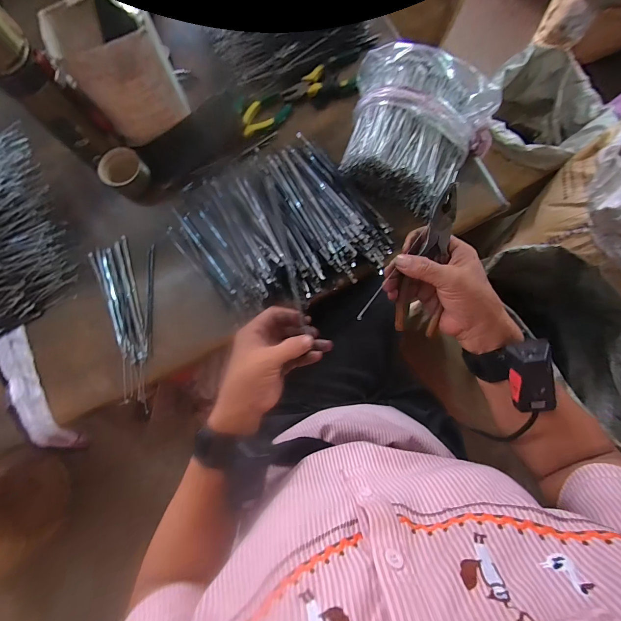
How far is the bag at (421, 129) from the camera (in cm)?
47.3
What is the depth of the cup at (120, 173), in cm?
49.6
